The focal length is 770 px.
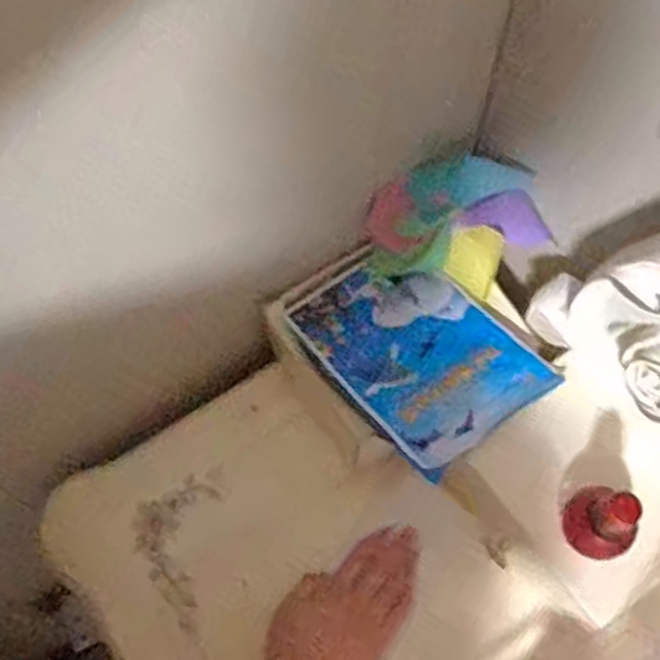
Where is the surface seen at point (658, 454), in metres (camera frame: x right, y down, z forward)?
(0.248, 0.095, 0.580)

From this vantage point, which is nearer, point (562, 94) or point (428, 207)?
point (562, 94)

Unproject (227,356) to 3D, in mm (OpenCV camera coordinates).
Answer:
(-91, 24, 688)

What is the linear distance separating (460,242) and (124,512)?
1.230 feet

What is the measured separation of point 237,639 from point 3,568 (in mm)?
206

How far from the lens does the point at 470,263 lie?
2.187 ft

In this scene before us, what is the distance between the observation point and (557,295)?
0.612 m

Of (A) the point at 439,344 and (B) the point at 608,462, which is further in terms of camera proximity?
(A) the point at 439,344

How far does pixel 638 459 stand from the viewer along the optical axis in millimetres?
584

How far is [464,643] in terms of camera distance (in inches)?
24.48

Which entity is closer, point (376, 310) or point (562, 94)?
point (562, 94)

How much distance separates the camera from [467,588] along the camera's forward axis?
0.642m

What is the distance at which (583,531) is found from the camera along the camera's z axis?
1.728 ft

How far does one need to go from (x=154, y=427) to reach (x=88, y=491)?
0.080 m

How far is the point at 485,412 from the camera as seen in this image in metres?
0.595

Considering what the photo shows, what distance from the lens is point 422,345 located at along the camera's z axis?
64.9 centimetres

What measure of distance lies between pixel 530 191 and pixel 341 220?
0.156 m

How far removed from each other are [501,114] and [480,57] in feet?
0.164

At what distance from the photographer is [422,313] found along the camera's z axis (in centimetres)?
66.5

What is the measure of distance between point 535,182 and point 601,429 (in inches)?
8.09

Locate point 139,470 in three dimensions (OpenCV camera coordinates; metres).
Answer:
(-0.170, 0.126, 0.684)
